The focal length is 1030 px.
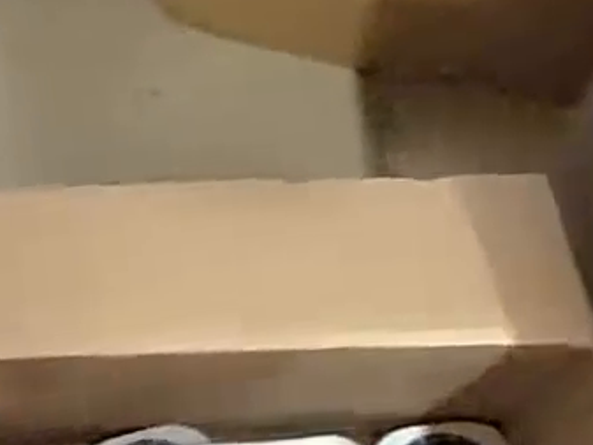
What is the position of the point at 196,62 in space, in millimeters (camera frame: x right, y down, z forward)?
(-120, -190, 1254)

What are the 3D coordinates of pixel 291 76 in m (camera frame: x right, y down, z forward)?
(-0.007, -0.173, 1.260)

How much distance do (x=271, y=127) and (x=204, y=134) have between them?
0.272ft

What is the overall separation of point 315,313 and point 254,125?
472 mm

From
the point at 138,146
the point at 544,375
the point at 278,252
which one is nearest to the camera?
the point at 278,252

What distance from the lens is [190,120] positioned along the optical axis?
4.179 ft

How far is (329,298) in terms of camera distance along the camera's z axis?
857 mm

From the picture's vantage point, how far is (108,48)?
1.227m

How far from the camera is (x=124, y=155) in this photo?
4.165 feet

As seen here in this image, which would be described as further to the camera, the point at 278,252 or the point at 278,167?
the point at 278,167

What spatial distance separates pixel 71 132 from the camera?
1253 mm

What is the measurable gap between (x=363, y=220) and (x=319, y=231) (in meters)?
0.039

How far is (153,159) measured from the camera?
1283mm

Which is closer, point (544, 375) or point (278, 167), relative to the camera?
point (544, 375)

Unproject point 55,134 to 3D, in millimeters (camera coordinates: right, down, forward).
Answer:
(-291, -105, 1250)

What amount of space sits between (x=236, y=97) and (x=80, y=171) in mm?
210

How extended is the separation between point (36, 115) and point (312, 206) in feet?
1.674

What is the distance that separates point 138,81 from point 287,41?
0.613 ft

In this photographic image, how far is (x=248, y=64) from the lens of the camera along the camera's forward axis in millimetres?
1259

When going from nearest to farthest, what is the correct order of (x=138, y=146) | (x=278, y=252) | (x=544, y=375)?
(x=278, y=252), (x=544, y=375), (x=138, y=146)

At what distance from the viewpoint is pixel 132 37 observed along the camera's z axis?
1.228m

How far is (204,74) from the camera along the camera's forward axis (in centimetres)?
125.5

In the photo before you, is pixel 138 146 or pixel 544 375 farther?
pixel 138 146
